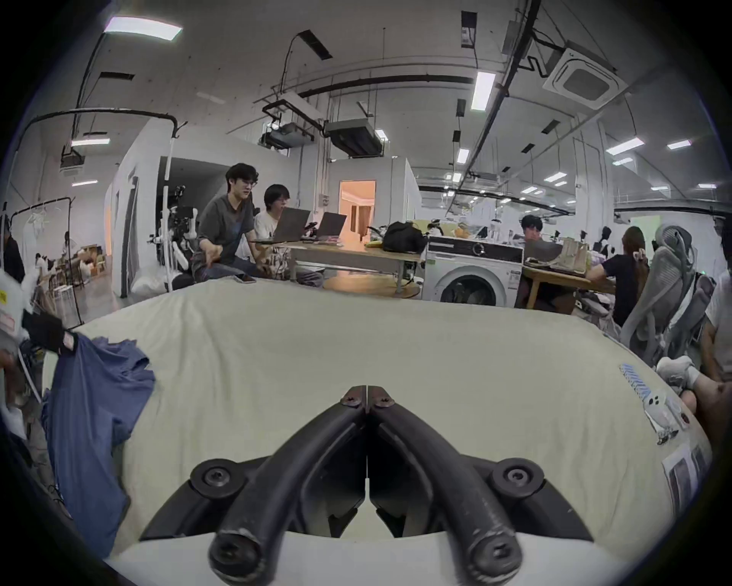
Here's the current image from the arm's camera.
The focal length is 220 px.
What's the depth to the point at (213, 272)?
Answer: 1.2 m
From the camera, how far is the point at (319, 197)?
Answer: 5.7 m
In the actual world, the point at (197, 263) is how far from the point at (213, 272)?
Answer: 0.2 m
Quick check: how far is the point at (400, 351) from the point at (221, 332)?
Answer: 0.5 m
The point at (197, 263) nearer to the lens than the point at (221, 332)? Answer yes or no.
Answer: no
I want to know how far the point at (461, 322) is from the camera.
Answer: 0.7 m
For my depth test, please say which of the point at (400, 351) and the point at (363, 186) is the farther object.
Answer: the point at (363, 186)
